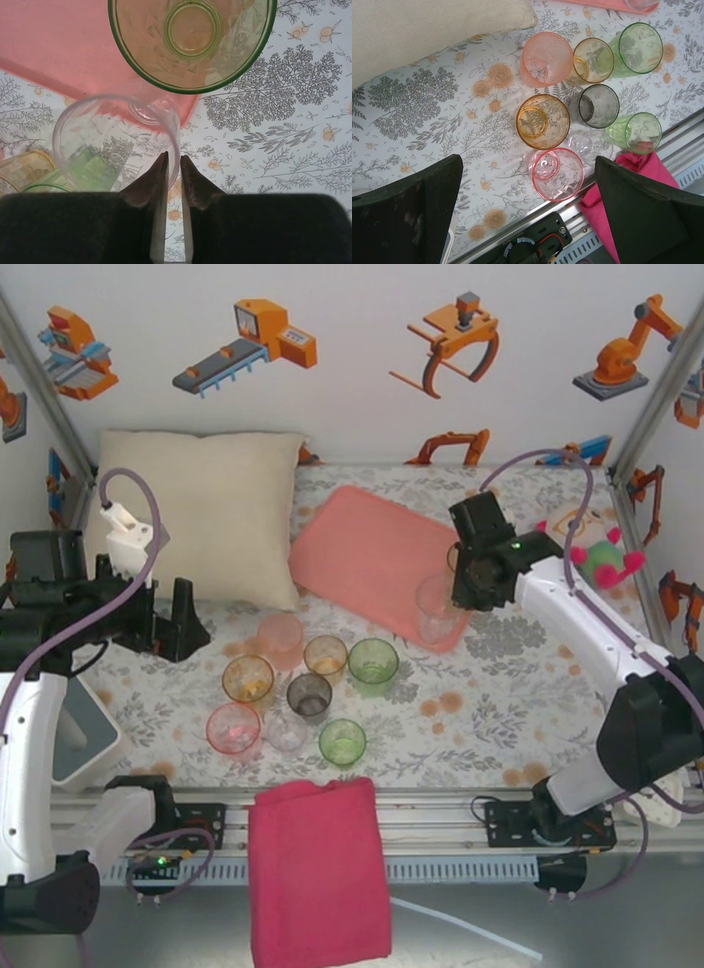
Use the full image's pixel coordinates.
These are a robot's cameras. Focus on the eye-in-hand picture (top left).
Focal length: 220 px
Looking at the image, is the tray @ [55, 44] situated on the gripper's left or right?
left
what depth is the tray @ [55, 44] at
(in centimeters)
25.2 cm
